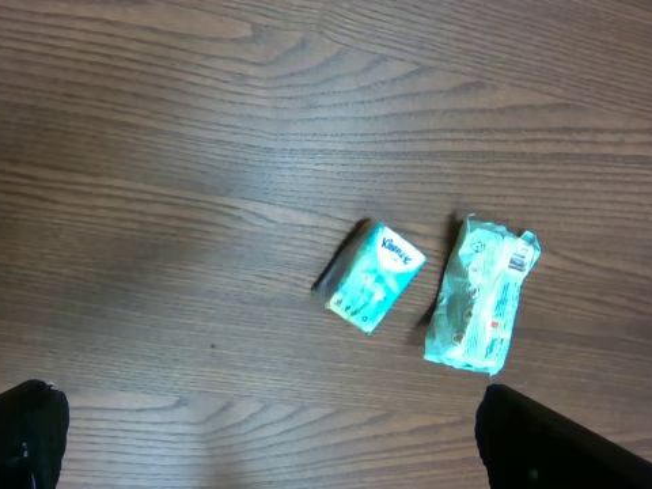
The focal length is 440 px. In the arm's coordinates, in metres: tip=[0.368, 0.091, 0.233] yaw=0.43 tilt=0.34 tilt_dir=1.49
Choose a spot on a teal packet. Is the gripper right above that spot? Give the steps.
Teal packet: at (493, 257)
Spot straight below the gripper: (212, 237)
Offset right in the picture ~ 0.216 m
Offset up in the picture ~ -0.014 m
Picture right, in the arm's axes = (cos(yaw), sin(yaw)) = (cos(0.43), sin(0.43)) = (0.909, 0.417)
Picture up, in the arm's axes = (-sin(yaw), cos(yaw)) = (-0.417, 0.909)
Move = offset right * picture right + offset up * picture up = 0.216 * (0.909, 0.417) + (-0.014) * (-0.417, 0.909) = (0.202, 0.077) m
New position = tip + move = (0.368, 0.091) + (0.202, 0.077) = (0.570, 0.168) m
Distance to move = sqrt(0.202**2 + 0.077**2) = 0.216 m
Lined up (within 0.02 m)? 0.216 >= 0.02, so no
